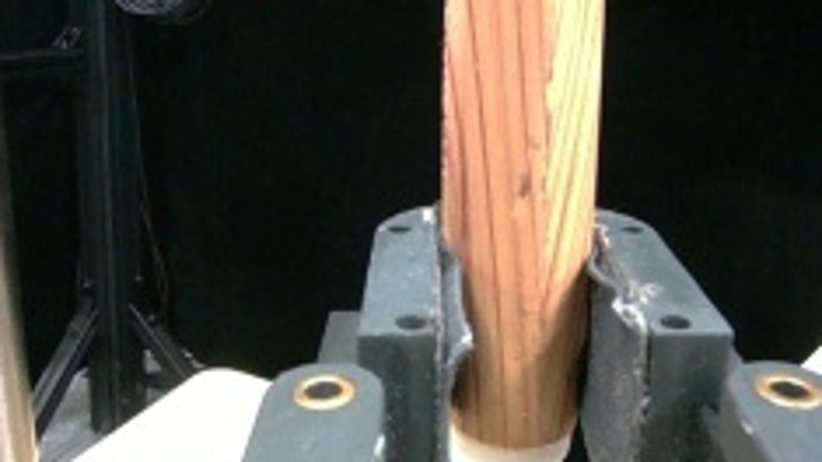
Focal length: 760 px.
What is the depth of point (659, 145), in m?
1.080
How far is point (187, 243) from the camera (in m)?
1.349
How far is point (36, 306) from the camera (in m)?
1.306
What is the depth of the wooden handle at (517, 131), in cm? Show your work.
Physical size ≈ 1.8 cm
Edge pixels: (447, 129), (597, 134)
Size in the image = √((597 − 447)² + (134 − 129)²) = 150 px
Distance from the camera = focal length × physical size ÷ size in the image = 760 × 1.8 ÷ 150 = 9.1 cm
